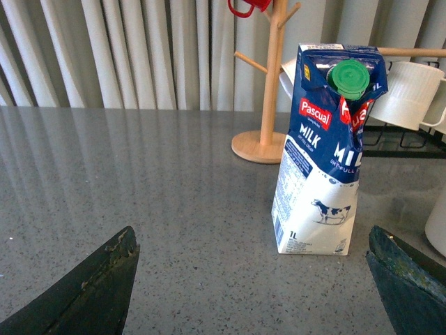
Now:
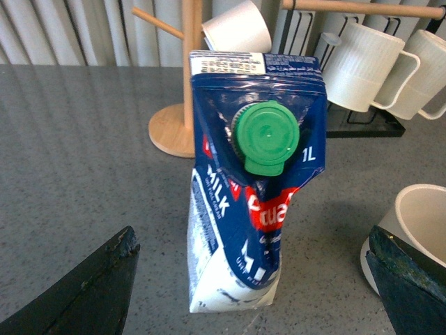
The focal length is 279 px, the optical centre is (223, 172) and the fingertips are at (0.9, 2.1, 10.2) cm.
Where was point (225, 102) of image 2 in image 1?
[322, 63]
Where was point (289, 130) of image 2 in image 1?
[363, 75]
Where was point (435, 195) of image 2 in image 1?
out of view
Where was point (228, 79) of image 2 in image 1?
[324, 52]
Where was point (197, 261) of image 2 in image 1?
[290, 197]
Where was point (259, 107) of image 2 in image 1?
[344, 62]
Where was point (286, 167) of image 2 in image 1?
[362, 95]
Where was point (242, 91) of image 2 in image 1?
[332, 58]
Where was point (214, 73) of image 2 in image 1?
[316, 49]
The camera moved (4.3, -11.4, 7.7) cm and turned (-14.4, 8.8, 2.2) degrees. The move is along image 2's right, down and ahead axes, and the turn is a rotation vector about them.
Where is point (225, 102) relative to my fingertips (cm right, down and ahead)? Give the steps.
In image 1: (322, 63)
Lens distortion: small
Corrected for the turn = (322, 63) rotated by (14.4, -8.8, -2.2) degrees = (280, -25)
Disparity in y = -25 - 102 = -127 px
Pixels from centre = -25 - 172 = -197 px
Depth = (focal length × move down - pixels from centre × move ahead) / disparity = (279 × (-11.4) - (-197) × 7.7) / (-127) = (-3180.6 - (-1516.9)) / (-127) = -1663.7 / (-127) = 13.1 cm
Right of the camera = (x - centre x) × depth / focal length = (225 - 223) × 13.1 / 279 = 0.1 cm
Down from the camera = (y - centre y) × depth / focal length = (102 - 172) × 13.1 / 279 = -3.3 cm
From the fingertips = (right, down, depth) - fingertips = (0.1, -3.3, 13.1) - (0.9, 2.1, 10.2) = (-0.8, -5.4, 2.9) cm
Between the fingers? no
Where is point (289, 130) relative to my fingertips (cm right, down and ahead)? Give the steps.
In image 1: (363, 75)
Lens distortion: small
Corrected for the turn = (363, 75) rotated by (14.4, -8.8, -2.2) degrees = (321, -8)
Disparity in y = -8 - 130 = -138 px
Pixels from centre = -8 - 172 = -180 px
Depth = (focal length × move down - pixels from centre × move ahead) / disparity = (279 × (-11.4) - (-180) × 7.7) / (-138) = (-3180.6 - (-1386)) / (-138) = -1794.6 / (-138) = 13.0 cm
Right of the camera = (x - centre x) × depth / focal length = (289 - 223) × 13.0 / 279 = 3.1 cm
Down from the camera = (y - centre y) × depth / focal length = (130 - 172) × 13.0 / 279 = -2.0 cm
From the fingertips = (right, down, depth) - fingertips = (3.1, -2.0, 13.0) - (0.9, 2.1, 10.2) = (2.2, -4.1, 2.8) cm
Between the fingers? no
